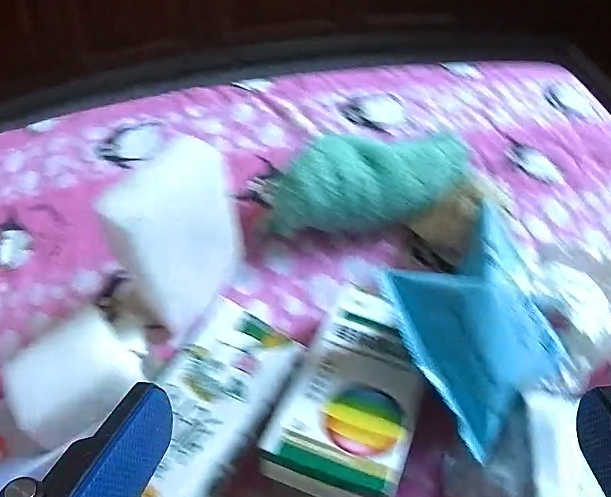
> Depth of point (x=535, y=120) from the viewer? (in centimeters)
36.8 centimeters
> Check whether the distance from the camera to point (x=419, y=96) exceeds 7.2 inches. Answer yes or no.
Yes
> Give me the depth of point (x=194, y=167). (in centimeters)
21.1 centimeters
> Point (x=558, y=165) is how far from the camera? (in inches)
13.2 inches
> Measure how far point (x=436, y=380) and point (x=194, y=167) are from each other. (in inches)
5.4 inches
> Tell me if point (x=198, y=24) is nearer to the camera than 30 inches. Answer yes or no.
No
